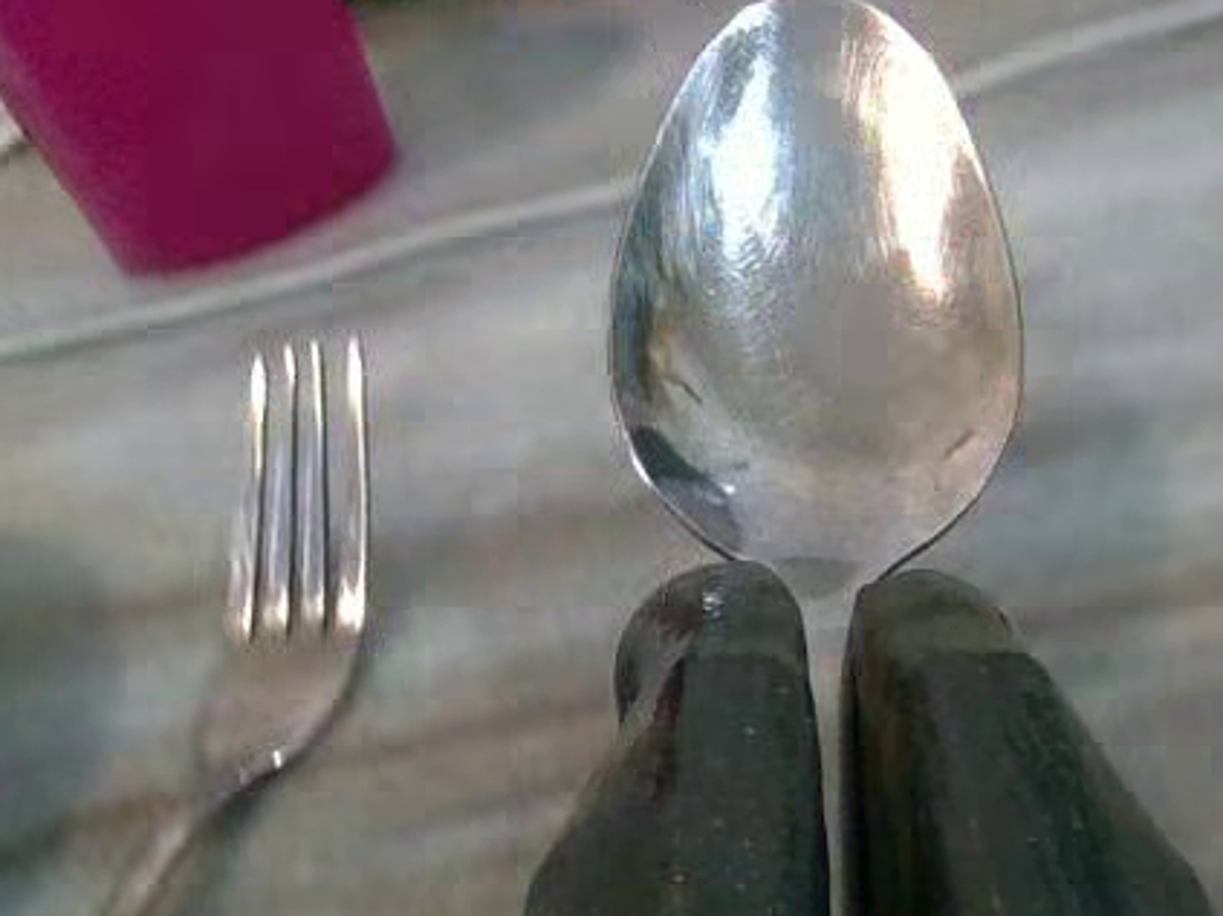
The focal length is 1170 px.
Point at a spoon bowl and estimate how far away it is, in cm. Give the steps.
Position in the image: (816, 275)
Edge pixels: (608, 337), (1006, 252)
Apparent span = √((1006 − 608)² + (337 − 252)²) = 407 px
Actual span ≈ 4.3 cm
Distance from the camera = focal length × actual span ÷ apparent span = 1170 × 4.3 ÷ 407 = 12.4 cm
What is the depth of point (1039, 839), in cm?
6.3
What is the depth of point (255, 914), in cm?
12.9
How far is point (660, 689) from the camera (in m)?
0.081
